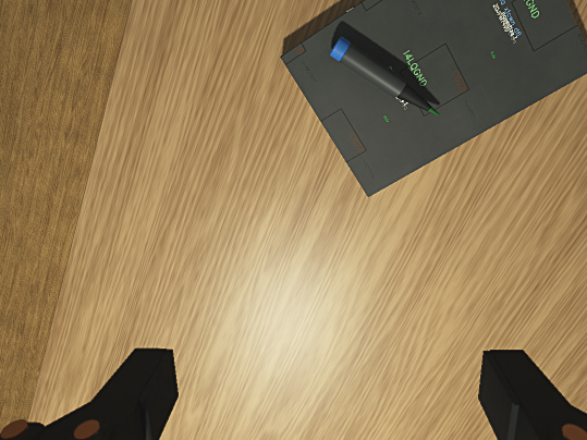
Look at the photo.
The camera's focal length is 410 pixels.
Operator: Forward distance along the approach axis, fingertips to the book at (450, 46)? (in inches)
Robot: 11.1 inches.
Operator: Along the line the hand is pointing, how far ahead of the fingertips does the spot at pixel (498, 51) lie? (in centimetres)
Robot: 28.1 centimetres.
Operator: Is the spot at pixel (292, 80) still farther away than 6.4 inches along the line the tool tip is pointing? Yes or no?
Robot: Yes.
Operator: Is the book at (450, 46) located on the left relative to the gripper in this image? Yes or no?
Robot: No.
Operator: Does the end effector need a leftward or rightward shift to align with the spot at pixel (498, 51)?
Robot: Right.
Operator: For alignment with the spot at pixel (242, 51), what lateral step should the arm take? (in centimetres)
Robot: 7.8 centimetres left.
